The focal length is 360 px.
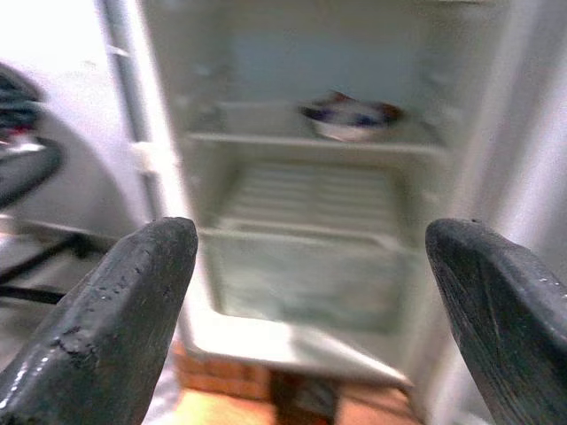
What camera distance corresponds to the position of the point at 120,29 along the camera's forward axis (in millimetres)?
393

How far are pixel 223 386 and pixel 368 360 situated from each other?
1.073 ft

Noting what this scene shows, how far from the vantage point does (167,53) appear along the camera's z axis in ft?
1.45

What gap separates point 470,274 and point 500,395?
0.02 metres

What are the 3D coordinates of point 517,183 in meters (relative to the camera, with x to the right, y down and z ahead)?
(0.248, -0.027, 0.374)

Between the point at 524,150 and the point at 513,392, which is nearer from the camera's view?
the point at 513,392

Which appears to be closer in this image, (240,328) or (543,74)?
(543,74)

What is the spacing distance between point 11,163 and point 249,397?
31.35 inches

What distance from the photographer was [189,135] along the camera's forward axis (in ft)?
1.71

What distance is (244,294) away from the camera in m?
0.71

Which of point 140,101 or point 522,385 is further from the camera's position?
point 140,101

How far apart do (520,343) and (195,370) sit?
80.7cm

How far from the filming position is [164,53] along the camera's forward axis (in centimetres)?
43.5

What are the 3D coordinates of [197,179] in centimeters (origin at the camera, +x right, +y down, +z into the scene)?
(-13.7, -4.7, 56.6)

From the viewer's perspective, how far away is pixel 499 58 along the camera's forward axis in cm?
33.3

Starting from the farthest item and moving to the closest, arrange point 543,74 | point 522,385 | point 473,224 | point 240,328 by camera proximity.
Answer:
1. point 240,328
2. point 543,74
3. point 473,224
4. point 522,385

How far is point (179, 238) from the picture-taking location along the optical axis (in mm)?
87

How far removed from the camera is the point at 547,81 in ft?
1.09

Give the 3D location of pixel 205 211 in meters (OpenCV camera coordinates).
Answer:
(-0.135, 0.004, 0.613)

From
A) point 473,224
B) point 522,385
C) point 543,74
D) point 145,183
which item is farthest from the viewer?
point 145,183

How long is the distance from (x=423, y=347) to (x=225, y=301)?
0.38 meters

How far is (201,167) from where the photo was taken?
575mm

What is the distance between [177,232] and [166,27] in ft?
1.41
